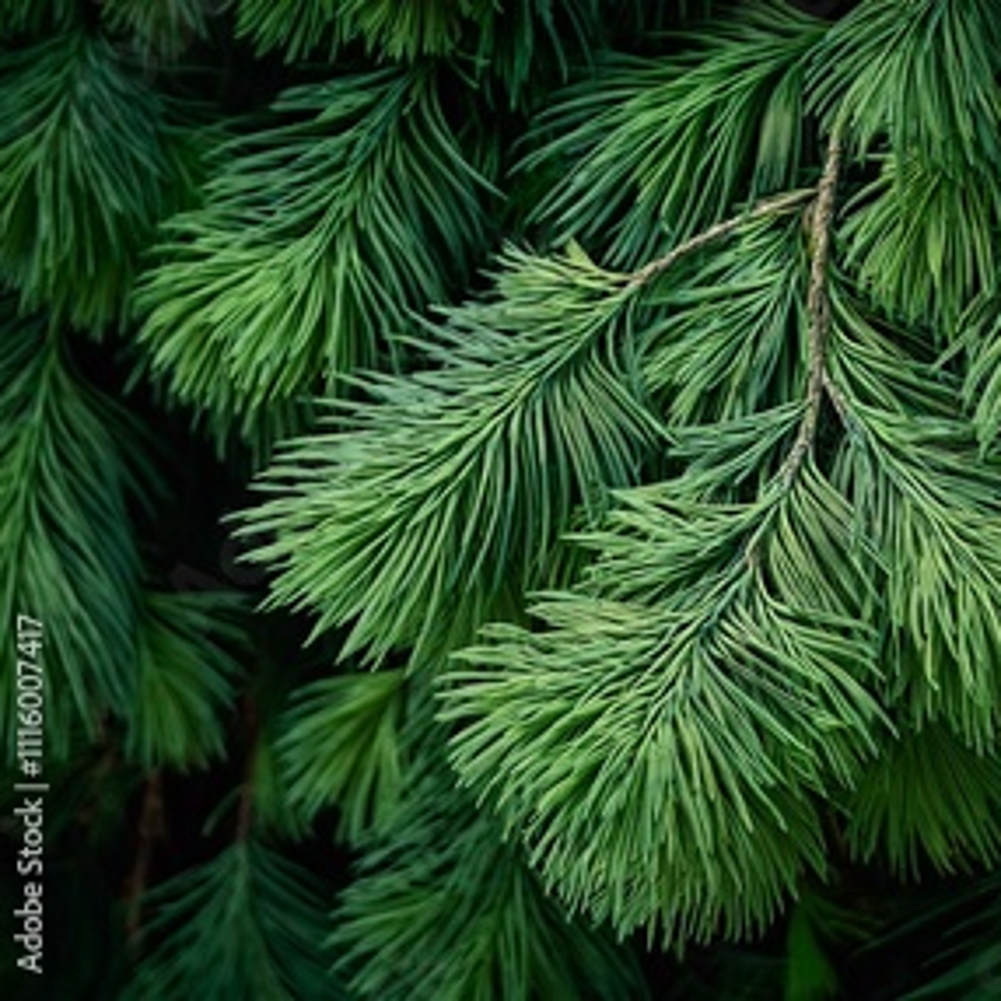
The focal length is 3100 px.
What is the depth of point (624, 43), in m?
1.102
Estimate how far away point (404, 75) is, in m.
1.071
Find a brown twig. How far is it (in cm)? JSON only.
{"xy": [817, 316], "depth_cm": 97.4}
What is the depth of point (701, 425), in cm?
99.1
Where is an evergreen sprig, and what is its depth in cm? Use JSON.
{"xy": [673, 719], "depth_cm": 89.4}
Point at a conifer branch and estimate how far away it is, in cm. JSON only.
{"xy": [719, 236], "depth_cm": 100.5}
